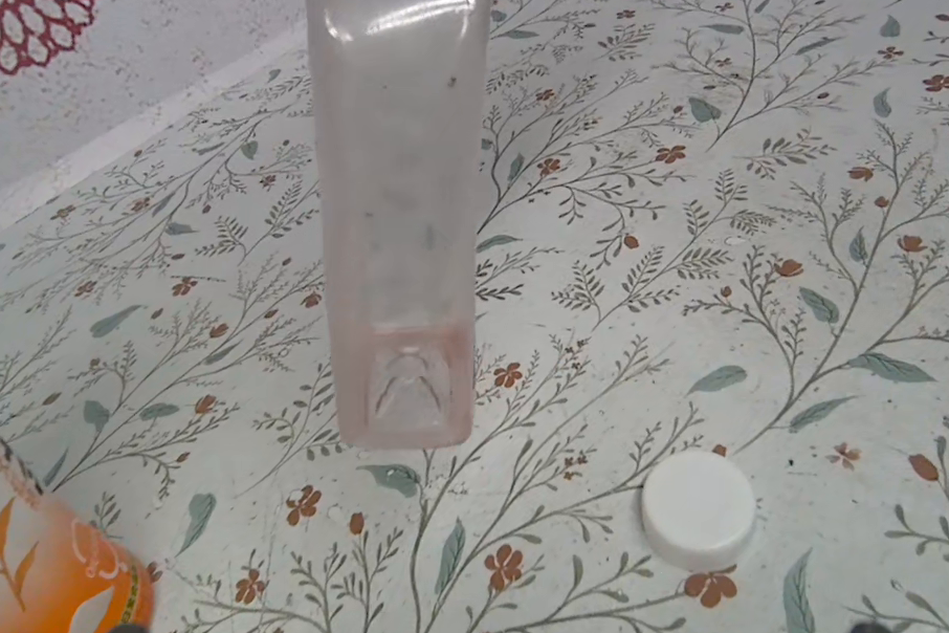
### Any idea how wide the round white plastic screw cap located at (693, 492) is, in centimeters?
About 4.0 cm.

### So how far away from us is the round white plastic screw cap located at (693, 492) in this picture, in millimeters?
About 258 mm.

